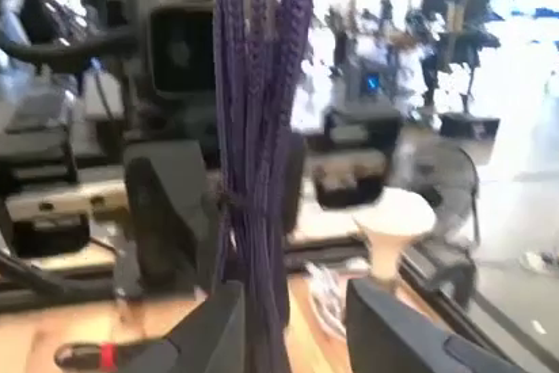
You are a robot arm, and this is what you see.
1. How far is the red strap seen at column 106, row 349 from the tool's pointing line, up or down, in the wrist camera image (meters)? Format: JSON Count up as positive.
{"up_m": -0.253}
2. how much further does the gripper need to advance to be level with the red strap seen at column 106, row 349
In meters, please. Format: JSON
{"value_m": 0.320}
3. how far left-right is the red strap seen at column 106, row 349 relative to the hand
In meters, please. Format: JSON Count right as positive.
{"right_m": -0.181}
